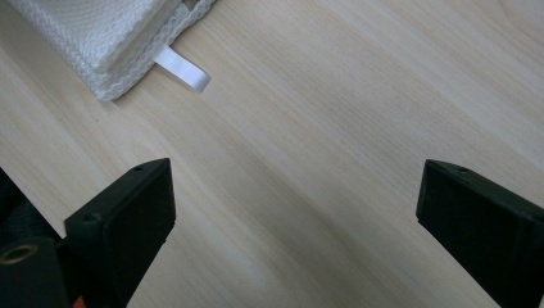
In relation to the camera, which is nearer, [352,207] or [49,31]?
[352,207]

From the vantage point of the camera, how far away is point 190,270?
14.5 centimetres

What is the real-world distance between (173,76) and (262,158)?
0.069m

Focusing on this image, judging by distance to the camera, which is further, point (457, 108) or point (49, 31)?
point (49, 31)

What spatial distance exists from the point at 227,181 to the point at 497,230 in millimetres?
112

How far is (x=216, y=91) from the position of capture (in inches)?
5.99

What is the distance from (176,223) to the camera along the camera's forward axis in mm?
148

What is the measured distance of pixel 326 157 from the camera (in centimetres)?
14.2

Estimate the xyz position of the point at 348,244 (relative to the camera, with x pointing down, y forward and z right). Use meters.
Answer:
(0.045, 0.136, 0.038)

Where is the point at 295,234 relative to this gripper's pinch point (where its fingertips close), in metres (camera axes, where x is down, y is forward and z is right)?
(0.034, 0.028, 0.003)

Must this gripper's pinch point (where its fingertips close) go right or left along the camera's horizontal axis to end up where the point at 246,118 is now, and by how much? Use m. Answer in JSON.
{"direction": "left", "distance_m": 0.022}

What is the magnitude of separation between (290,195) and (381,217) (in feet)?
0.150

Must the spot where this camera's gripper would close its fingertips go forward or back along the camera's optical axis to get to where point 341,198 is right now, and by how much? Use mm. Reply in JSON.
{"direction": "forward", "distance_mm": 27}

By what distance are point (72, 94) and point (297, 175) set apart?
14.0 centimetres

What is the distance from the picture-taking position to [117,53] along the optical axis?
14.0 cm

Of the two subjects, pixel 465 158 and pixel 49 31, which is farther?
pixel 49 31

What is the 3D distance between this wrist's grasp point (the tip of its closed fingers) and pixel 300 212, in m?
0.037

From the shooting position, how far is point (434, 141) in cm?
13.6

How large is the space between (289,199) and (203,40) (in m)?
0.100

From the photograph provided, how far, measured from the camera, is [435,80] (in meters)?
0.139

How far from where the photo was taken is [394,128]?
139 mm

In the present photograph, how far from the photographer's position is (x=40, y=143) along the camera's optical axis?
0.533 feet

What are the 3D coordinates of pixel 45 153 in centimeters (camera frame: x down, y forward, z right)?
(0.0, 16.1, -13.2)

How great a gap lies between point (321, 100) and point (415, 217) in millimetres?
74

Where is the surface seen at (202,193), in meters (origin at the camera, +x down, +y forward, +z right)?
(0.021, 0.148, -0.037)
